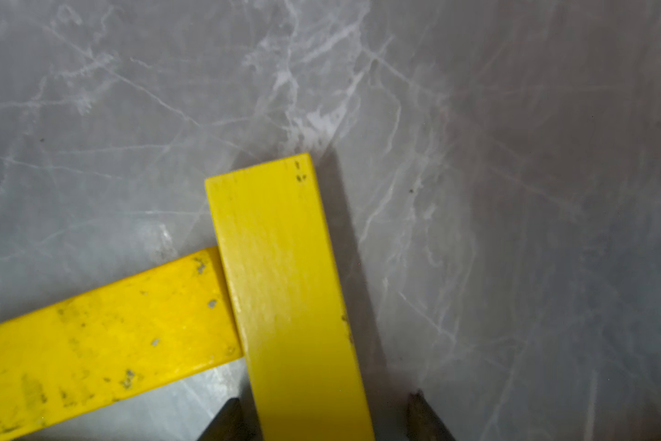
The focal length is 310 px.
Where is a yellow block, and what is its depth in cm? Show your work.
Location: (267, 210)
Edge pixels: (243, 347), (348, 323)
Span in the image = √((348 - 243)² + (347 - 323)²) = 108 px
True span ≈ 2.9 cm
Distance = focal length · true span / span in the image = 310 · 2.9 / 108 = 8.3 cm
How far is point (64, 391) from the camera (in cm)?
8.8
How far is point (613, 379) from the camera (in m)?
0.099
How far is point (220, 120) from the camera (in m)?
0.098
